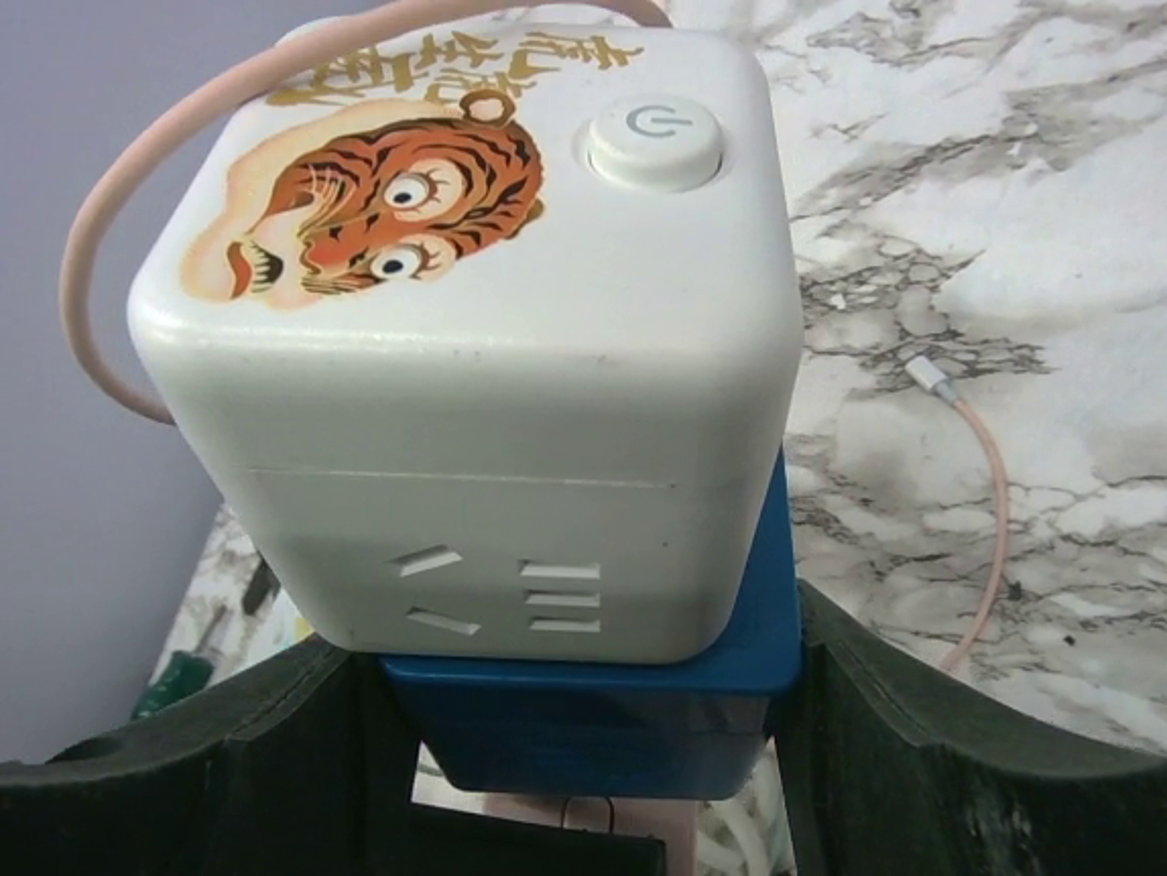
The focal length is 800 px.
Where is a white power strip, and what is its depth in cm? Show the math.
Pixel: (464, 309)
Opposite edges: (134, 329), (800, 350)
Apparent span = √((800 - 134)² + (350 - 329)²) = 666 px
Real span ≈ 5.6 cm
Depth = focal length × real span / apparent span = 800 × 5.6 / 666 = 6.7 cm
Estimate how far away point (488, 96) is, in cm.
8.5
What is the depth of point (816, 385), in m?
0.331
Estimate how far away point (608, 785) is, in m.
0.142
